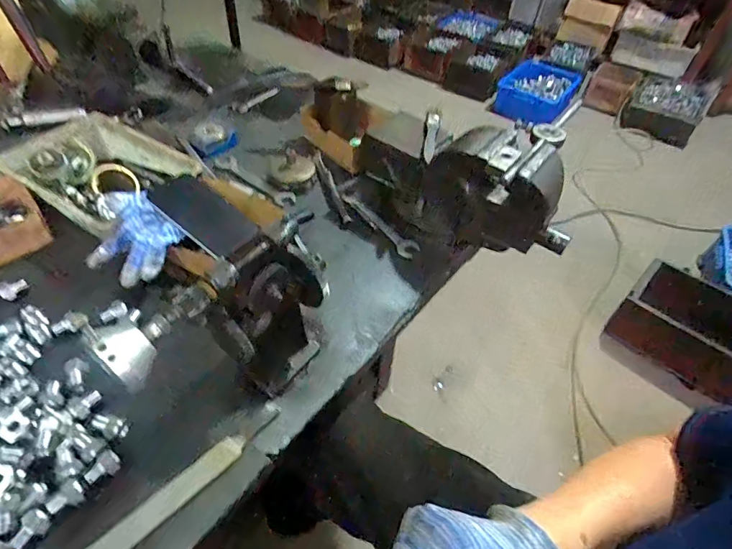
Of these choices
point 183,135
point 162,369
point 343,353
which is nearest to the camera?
point 162,369

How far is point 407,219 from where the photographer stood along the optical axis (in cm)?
68.0

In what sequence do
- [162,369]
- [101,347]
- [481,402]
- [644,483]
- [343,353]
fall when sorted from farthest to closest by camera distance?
[481,402] > [343,353] > [162,369] > [644,483] > [101,347]

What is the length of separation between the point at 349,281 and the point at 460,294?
68.1 cm

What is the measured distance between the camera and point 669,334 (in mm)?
1230

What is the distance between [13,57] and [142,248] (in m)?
1.514

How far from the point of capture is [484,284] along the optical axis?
1.244 m

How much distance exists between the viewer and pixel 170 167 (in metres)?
0.675

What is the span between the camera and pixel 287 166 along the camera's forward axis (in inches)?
28.02

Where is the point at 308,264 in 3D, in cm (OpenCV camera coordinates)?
(-5.8, -1.1, 44.3)

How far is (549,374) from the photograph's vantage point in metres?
1.275

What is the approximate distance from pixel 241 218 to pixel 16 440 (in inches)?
14.80

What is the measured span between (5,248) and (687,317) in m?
1.553

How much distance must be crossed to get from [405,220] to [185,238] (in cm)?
32.3

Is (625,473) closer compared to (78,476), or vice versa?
(625,473)

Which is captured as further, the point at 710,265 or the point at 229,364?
the point at 710,265

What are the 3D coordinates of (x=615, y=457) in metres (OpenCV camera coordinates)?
(0.209, 0.154, 0.364)

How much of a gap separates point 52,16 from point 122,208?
617 millimetres

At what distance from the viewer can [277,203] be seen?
0.704 m

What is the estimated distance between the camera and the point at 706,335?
4.032 ft

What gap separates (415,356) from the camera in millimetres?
1155

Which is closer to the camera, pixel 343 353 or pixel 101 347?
pixel 101 347

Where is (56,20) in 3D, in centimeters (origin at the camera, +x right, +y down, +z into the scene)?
(-62.0, -50.9, 86.7)
